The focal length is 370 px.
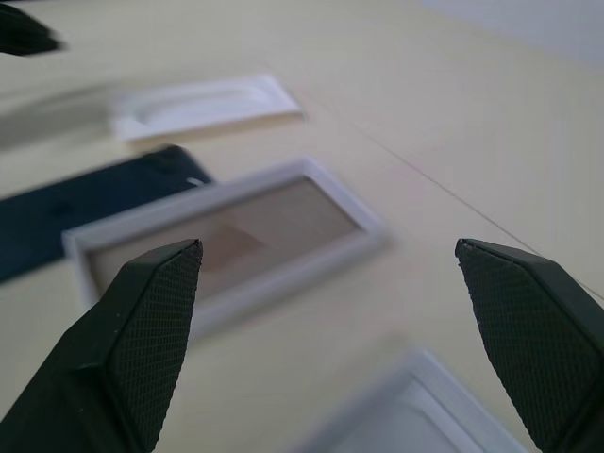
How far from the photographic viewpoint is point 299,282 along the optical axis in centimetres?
21.4

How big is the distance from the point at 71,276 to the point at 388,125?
29.0 centimetres

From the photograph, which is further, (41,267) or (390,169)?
(390,169)

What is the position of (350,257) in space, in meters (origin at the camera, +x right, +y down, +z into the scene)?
(0.033, 0.019, 0.229)

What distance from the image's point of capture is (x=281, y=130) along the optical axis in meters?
0.347

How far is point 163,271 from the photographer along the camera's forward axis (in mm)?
77

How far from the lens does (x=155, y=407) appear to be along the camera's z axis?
0.219ft

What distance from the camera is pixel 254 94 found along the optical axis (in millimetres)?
401

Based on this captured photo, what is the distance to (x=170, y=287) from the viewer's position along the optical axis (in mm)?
79

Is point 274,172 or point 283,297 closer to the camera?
point 283,297

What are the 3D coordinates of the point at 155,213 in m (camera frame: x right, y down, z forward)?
(-0.095, -0.008, 0.250)

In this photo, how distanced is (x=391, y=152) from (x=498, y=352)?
0.850 ft

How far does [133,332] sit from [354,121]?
33.3 centimetres

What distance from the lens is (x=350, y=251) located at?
0.233 meters

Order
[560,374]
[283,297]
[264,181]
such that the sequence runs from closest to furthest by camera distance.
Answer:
[560,374] < [283,297] < [264,181]

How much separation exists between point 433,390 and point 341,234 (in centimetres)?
10.9

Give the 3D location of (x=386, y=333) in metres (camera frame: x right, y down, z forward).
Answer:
(0.045, 0.054, 0.187)

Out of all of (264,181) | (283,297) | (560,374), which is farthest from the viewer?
(264,181)

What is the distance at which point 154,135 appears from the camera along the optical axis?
335mm

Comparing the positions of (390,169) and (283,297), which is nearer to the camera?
(283,297)

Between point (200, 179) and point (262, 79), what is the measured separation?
20.2 cm

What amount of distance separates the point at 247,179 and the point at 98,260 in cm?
11.4

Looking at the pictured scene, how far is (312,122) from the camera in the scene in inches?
14.13
